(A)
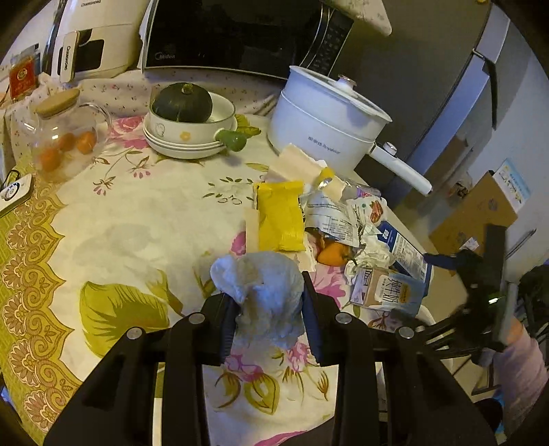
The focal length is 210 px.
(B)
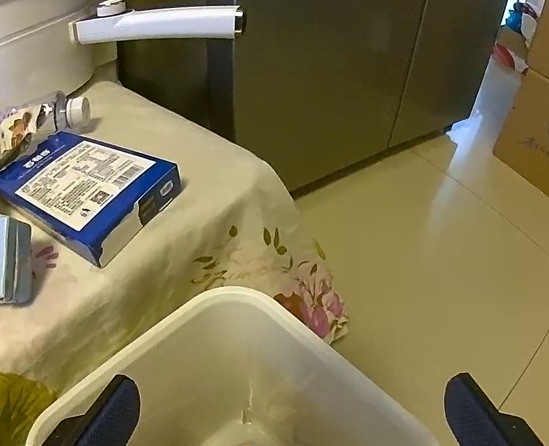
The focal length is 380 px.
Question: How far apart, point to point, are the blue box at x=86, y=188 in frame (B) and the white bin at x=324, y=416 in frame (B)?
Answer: ~256 mm

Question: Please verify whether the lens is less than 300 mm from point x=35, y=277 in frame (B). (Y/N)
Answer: Y

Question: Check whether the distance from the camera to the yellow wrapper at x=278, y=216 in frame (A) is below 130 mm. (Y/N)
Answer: N

